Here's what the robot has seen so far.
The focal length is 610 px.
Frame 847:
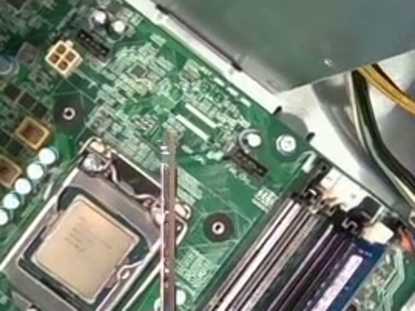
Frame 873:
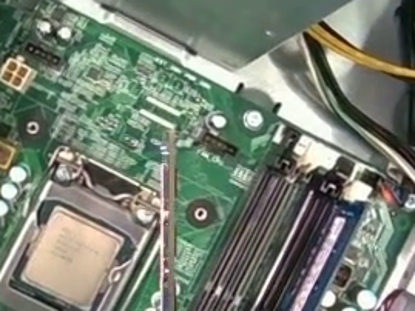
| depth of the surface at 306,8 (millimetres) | 150 |
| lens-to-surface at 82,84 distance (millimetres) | 240 |
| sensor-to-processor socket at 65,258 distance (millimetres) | 233 |
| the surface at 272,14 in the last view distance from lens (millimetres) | 166 |
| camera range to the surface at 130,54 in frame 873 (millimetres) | 243 |
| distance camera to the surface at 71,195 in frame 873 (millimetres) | 235 |
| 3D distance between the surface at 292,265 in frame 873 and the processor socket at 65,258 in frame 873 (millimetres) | 87 |
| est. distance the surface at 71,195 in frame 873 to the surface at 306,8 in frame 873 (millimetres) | 125 |
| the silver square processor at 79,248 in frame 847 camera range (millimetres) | 234 |
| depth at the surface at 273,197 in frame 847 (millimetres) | 253 |
